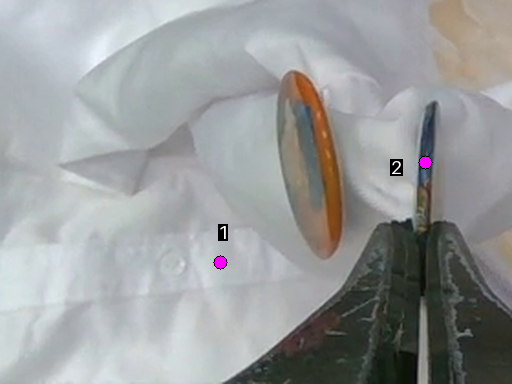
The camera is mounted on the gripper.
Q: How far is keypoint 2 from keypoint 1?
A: 25.9 cm.
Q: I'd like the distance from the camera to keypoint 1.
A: 40.4 cm.
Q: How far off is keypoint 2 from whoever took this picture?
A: 15.3 cm.
